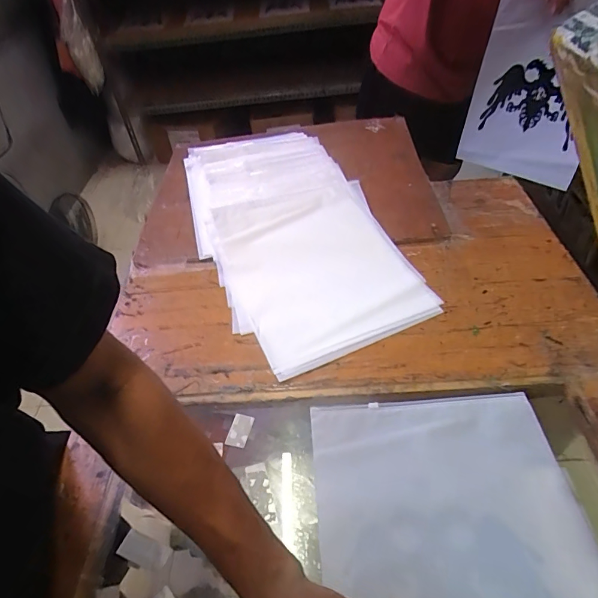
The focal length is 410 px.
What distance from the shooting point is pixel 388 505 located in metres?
0.446

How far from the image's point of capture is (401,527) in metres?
0.430

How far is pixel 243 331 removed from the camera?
0.615 m

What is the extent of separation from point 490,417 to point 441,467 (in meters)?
0.089

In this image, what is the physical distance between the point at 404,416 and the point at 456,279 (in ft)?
0.853

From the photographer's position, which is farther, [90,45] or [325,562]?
[90,45]

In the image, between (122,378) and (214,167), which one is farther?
(214,167)

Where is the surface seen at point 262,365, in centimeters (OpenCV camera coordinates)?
(-5.2, 9.3, 57.5)

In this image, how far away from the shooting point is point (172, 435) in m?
0.347

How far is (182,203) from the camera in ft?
2.740

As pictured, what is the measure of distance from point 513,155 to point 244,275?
0.707m

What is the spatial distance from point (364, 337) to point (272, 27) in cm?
157.9

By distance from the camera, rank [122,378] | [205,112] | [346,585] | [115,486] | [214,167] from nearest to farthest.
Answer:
[122,378] < [346,585] < [115,486] < [214,167] < [205,112]

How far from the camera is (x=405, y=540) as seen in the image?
16.60 inches

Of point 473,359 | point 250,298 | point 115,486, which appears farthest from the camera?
point 250,298

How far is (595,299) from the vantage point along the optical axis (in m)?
0.597

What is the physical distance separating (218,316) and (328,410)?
0.754 ft

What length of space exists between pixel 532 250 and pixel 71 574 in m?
0.767

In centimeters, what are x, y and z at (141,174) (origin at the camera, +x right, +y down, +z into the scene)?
(-81.4, -64.1, 211.7)

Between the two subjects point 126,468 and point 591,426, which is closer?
point 126,468

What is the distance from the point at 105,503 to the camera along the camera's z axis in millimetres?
470

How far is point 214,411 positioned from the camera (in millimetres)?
542

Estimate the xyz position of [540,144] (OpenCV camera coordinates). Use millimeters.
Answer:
(532, -340, 904)
